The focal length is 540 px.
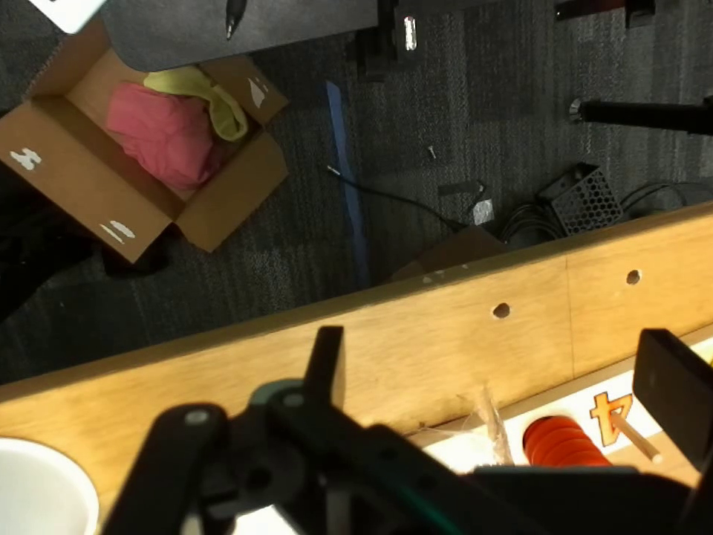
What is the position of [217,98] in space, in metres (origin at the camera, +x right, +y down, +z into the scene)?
(-0.266, -0.326, 1.072)

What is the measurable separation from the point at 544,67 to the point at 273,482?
4.418ft

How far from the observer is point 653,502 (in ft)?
0.28

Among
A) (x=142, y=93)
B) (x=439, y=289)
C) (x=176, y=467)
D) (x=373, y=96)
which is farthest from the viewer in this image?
(x=373, y=96)

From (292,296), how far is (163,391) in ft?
3.50

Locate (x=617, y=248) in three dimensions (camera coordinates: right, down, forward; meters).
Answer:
(0.153, -0.011, 0.311)

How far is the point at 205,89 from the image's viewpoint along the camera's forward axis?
3.467ft

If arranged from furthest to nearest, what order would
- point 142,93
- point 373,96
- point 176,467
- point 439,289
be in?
1. point 373,96
2. point 142,93
3. point 439,289
4. point 176,467

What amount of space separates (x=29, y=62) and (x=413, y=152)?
0.81 metres

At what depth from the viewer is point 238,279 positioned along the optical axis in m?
1.32

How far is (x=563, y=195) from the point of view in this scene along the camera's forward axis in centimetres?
129.8

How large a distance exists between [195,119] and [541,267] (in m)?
0.94

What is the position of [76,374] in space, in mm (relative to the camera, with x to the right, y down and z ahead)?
(-146, 56, 294)

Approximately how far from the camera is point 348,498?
0.09m

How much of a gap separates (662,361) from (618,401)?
0.22m

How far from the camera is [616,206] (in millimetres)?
1324

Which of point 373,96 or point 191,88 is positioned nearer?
point 191,88

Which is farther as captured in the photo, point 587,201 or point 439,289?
point 587,201

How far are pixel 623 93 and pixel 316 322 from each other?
131.9 cm

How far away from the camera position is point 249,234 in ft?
4.25

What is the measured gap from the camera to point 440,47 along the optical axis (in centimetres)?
121.6

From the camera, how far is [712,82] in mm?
1355

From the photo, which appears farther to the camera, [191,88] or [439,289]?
[191,88]
